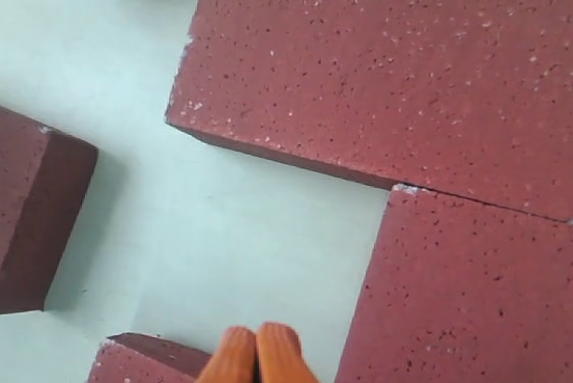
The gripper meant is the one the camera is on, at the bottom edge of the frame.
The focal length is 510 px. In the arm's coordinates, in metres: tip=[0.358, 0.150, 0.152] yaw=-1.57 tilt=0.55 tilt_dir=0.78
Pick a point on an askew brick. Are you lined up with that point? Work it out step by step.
Askew brick: at (9, 176)
Going straight down, the gripper lands at: (357, 309)
Error right in the image ≈ -0.208 m
Error up in the image ≈ 0.064 m
Image right, in the arm's axes = (cos(yaw), sin(yaw)) = (cos(-1.57), sin(-1.57)) = (0.001, -1.000)
Image up, in the arm's axes = (-sin(yaw), cos(yaw)) = (1.000, 0.001)
Move = error right · image right + error up · image up = -0.208 · (0.001, -1.000) + 0.064 · (1.000, 0.001) = (0.064, 0.208) m
New position = tip + move = (0.358, 0.150) + (0.064, 0.208) = (0.422, 0.358) m
Distance to move = √(0.064² + 0.208²) = 0.218 m
Lined up (within 0.02 m)? 0.218 ≥ 0.02, so no
